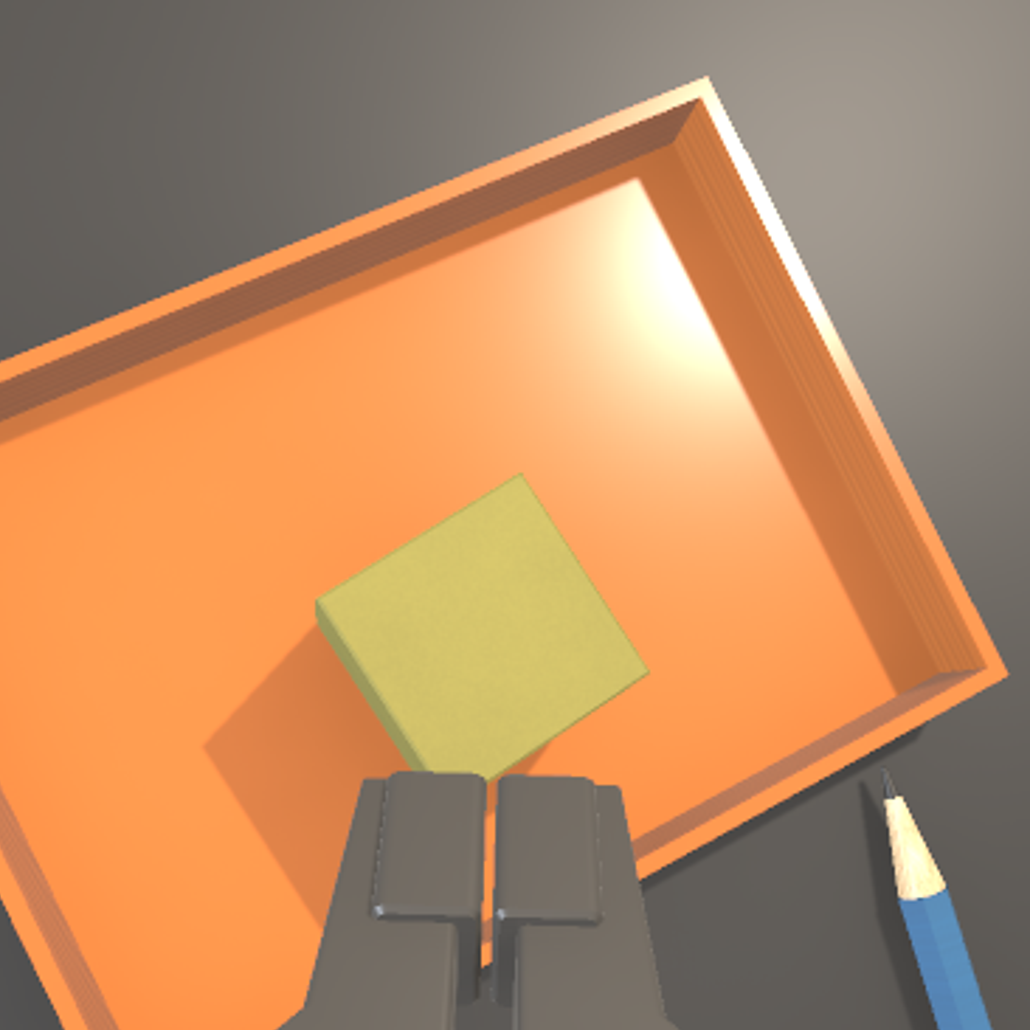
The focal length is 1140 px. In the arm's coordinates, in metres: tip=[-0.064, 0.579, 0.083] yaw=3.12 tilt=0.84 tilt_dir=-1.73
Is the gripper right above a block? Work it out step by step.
Block: pixel (479, 637)
Where the gripper would land if lowered straight down: (407, 781)
Error right in the image ≈ 0.007 m
Error up in the image ≈ 0.023 m
Image right, in the arm's axes = (cos(yaw), sin(yaw)) = (cos(3.12), sin(3.12)) = (-1.000, 0.022)
Image up, in the arm's axes = (-sin(yaw), cos(yaw)) = (-0.022, -1.000)
Move = error right · image right + error up · image up = 0.007 · (-1.000, 0.022) + 0.023 · (-0.022, -1.000) = (-0.008, -0.023) m
Goal = tip + move = (-0.064, 0.579) + (-0.008, -0.023) = (-0.072, 0.556) m
Distance to move = √((-0.008)² + (-0.023)²) = 0.024 m
Lined up (within 0.02 m)? 0.024 ≥ 0.02, so no
